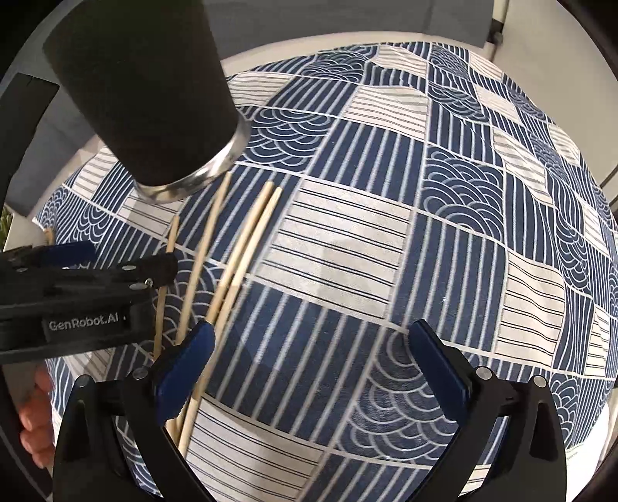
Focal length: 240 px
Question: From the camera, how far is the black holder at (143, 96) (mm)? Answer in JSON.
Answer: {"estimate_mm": 83}

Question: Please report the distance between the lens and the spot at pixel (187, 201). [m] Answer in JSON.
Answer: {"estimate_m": 0.152}

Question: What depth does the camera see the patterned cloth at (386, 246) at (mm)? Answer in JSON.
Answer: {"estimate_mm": 129}

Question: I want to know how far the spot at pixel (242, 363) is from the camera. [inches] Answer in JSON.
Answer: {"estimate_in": 4.4}

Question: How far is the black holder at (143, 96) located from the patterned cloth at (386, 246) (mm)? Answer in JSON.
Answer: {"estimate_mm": 163}

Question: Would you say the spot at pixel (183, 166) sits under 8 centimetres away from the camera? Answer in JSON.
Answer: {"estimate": false}

